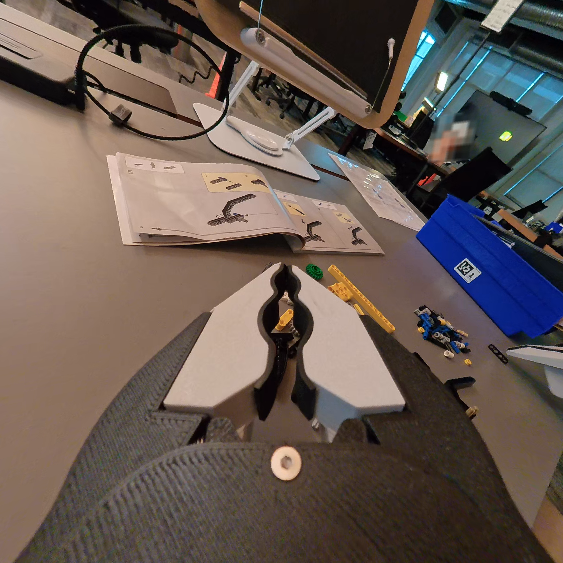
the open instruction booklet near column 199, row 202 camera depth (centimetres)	26.5
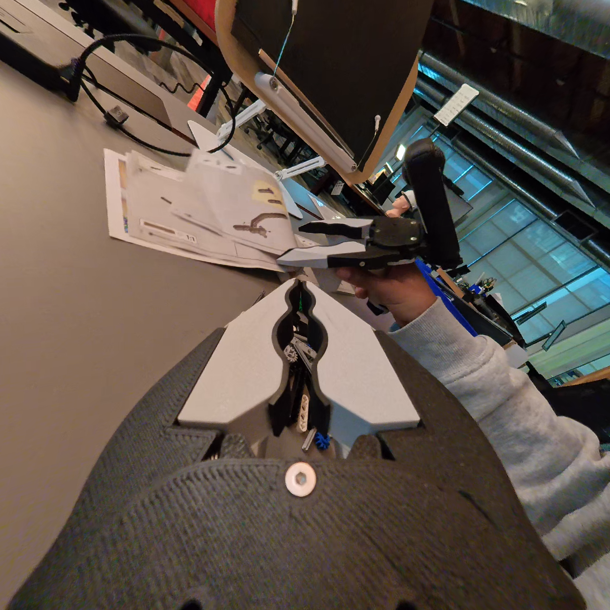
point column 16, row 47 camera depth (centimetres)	22.0
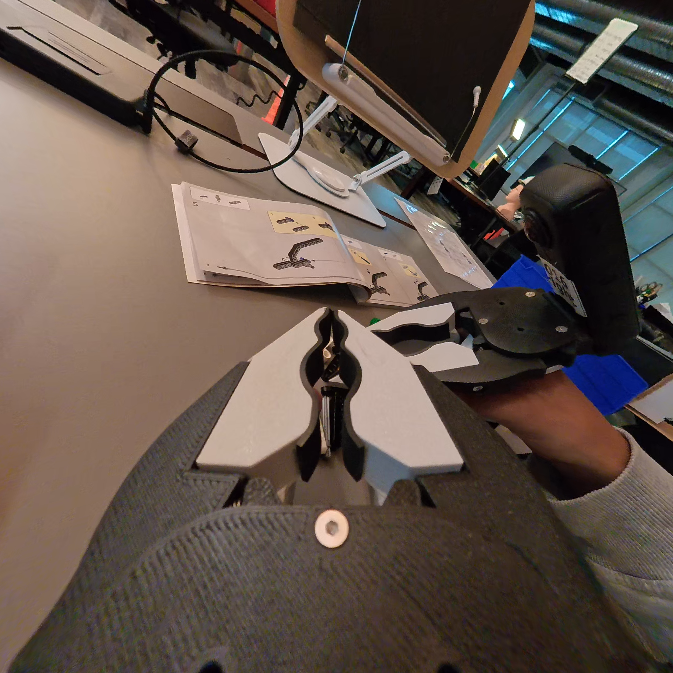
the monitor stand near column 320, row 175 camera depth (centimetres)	47.1
